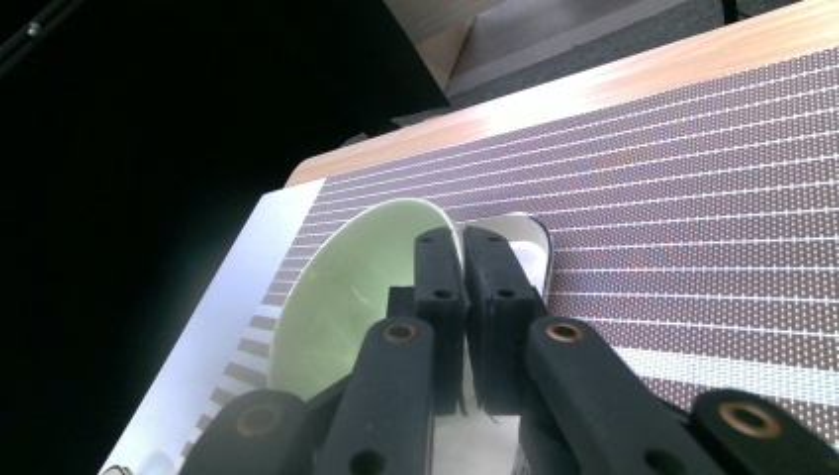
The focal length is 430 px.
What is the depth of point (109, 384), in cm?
102.2
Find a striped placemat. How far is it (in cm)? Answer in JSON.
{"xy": [677, 183], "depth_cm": 20.7}
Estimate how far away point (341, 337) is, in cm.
24.7
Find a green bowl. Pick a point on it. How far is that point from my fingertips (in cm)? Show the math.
Where the fingertips would meet: pixel (452, 260), depth ≈ 11.2 cm
Green bowl: pixel (363, 262), depth ≈ 24.9 cm
Ahead = object depth - fingertip depth = 24.9 - 11.2 = 13.7 cm
Right of the fingertips ≈ -4.1 cm
Down from the fingertips ≈ 0.9 cm
Straight-line distance = √(ahead² + right² + down²) = √(13.7² + (-4.1)² + 0.9²) = 14.3 cm
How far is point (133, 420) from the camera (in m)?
0.438
